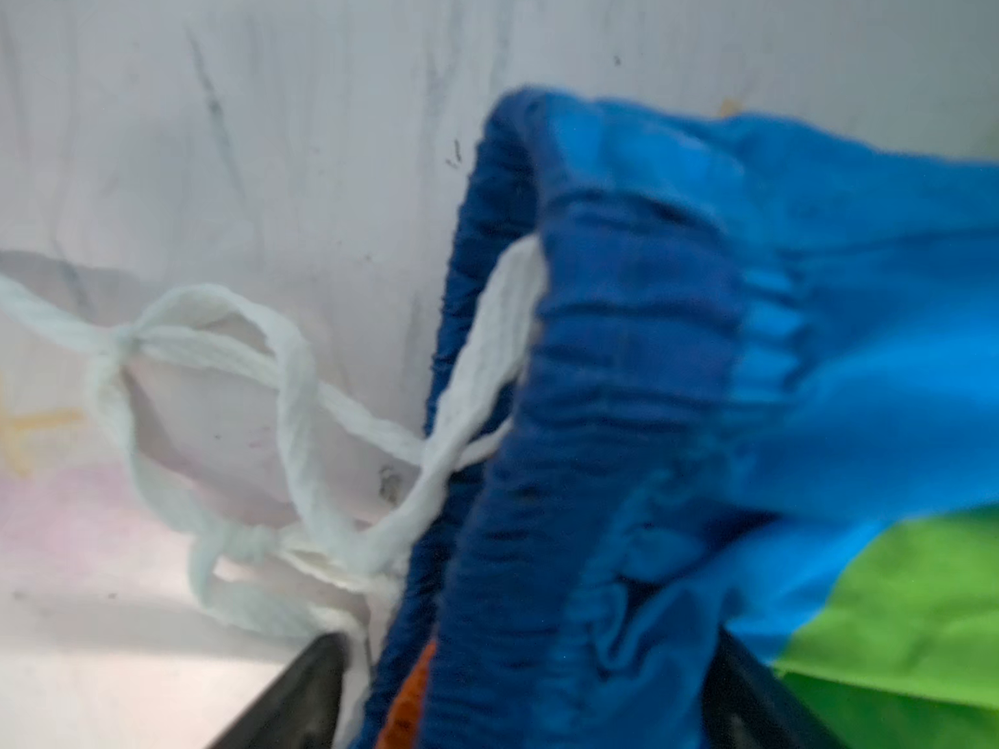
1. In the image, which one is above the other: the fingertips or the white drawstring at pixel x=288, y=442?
the white drawstring at pixel x=288, y=442
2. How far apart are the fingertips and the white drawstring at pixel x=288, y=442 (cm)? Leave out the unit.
6.1
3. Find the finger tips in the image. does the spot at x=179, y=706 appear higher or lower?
lower
